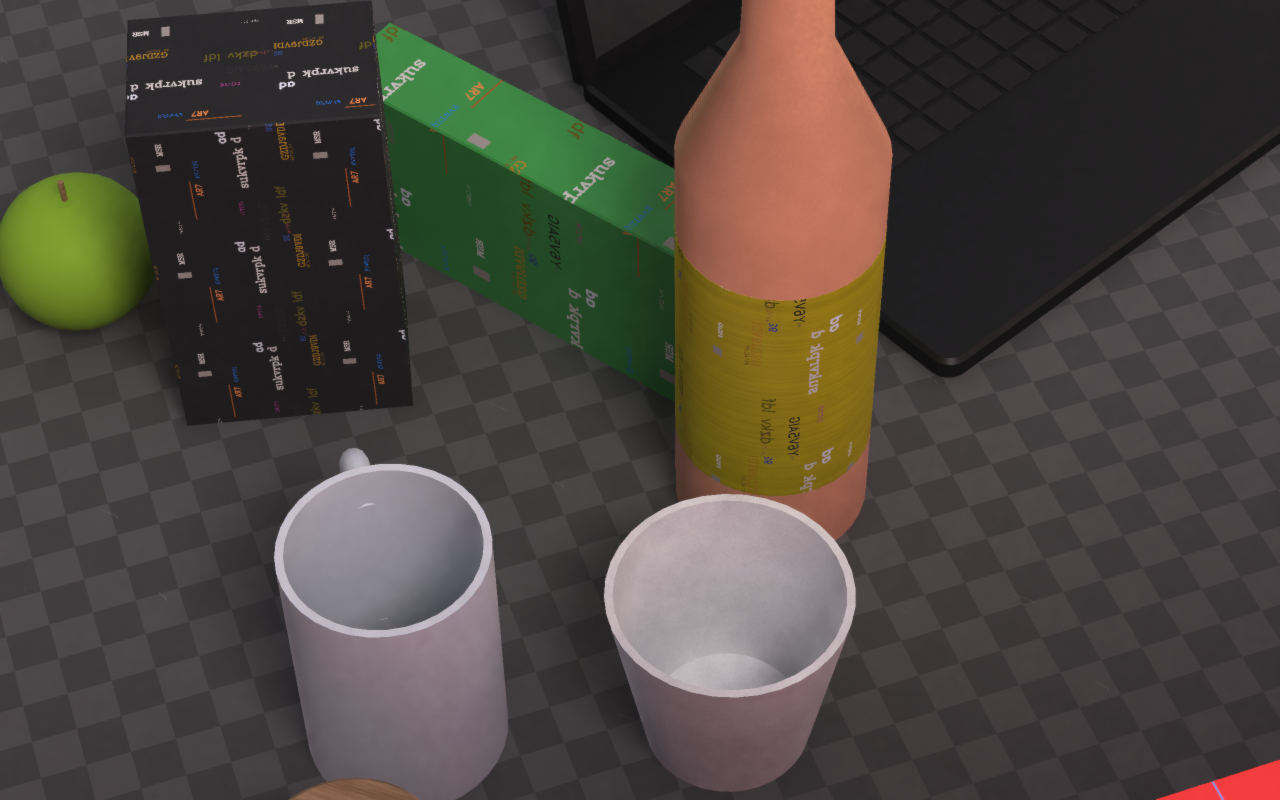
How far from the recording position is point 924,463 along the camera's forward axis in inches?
43.49

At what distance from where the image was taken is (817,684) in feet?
3.141

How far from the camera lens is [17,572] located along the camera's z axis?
107.5 centimetres

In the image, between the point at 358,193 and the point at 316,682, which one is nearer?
the point at 316,682

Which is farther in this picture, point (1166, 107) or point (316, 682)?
point (1166, 107)

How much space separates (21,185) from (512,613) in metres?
0.324

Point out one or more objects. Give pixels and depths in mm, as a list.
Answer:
- mug [387,577]: 1012 mm

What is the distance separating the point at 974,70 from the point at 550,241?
0.794 ft

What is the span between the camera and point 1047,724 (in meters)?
1.023

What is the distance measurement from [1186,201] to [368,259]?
36.4 centimetres

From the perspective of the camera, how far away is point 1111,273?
117.1 centimetres

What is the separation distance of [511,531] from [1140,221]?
1.007ft

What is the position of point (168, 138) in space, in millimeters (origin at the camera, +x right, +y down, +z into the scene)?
(-172, -95, 999)

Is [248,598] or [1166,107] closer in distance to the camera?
[248,598]

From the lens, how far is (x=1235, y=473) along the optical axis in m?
1.099

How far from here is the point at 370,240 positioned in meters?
1.051

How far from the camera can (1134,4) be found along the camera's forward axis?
1.262m

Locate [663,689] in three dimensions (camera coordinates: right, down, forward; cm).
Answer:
(0.8, 10.0, 94.7)
